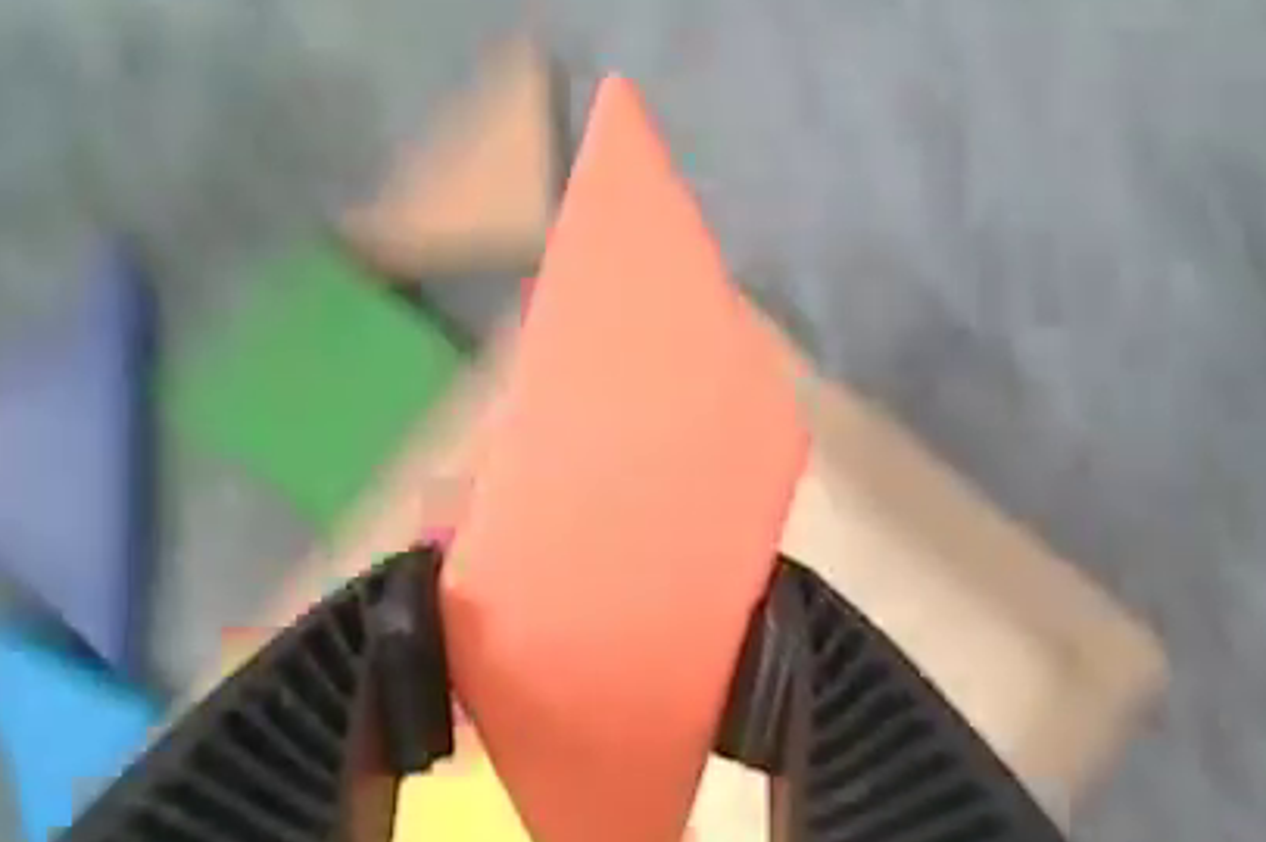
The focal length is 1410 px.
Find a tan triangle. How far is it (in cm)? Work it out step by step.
Location: (466, 204)
Opposite edges: (406, 275), (553, 109)
Apparent size = sqrt((553 - 406)**2 + (275 - 109)**2) = 222 px
Real size ~ 3.7 cm
Distance = focal length * real size / apparent size = 1410 * 3.7 / 222 = 23.5 cm
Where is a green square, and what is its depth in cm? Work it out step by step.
Location: (304, 391)
Opposite edges: (243, 462), (384, 288)
Apparent size = sqrt((384 - 243)**2 + (462 - 288)**2) = 224 px
Real size ~ 3.4 cm
Distance = focal length * real size / apparent size = 1410 * 3.4 / 224 = 21.4 cm
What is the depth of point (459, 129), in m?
0.232
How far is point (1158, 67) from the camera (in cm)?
25.3
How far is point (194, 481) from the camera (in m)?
0.226
